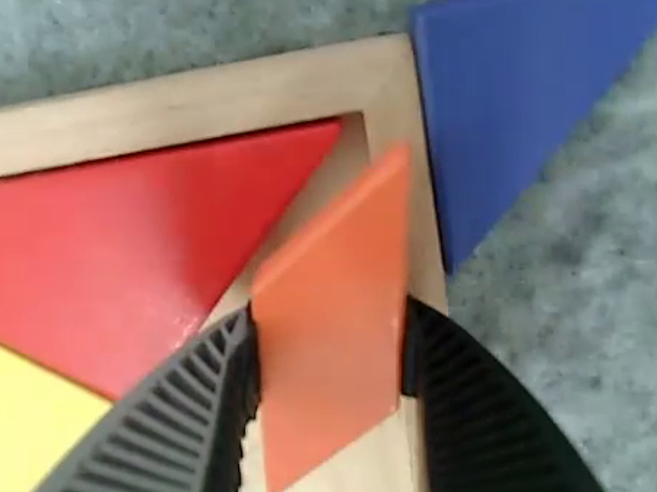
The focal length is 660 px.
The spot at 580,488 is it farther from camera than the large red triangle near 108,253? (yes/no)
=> no
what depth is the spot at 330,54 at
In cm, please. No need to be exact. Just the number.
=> 9
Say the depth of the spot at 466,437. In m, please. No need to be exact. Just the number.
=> 0.09
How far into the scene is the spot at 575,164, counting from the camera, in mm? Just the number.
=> 100
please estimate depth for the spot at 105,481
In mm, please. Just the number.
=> 84
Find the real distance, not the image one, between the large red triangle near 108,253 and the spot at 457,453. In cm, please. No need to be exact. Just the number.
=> 6
